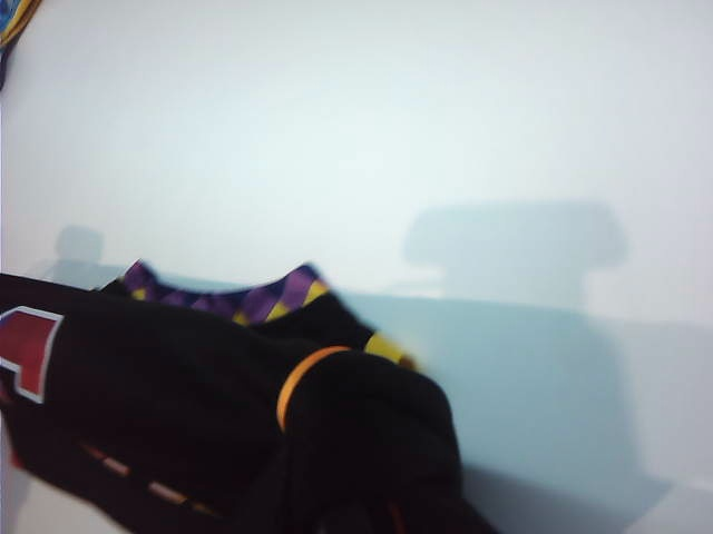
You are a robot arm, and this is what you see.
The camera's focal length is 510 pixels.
closest between the point at (x=638, y=204) and the point at (x=9, y=249) = the point at (x=638, y=204)
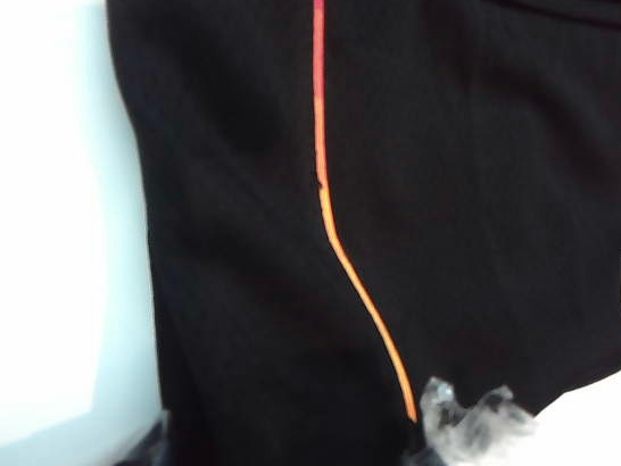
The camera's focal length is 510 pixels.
closest between the point at (x=141, y=283) and the point at (x=448, y=143) = the point at (x=141, y=283)
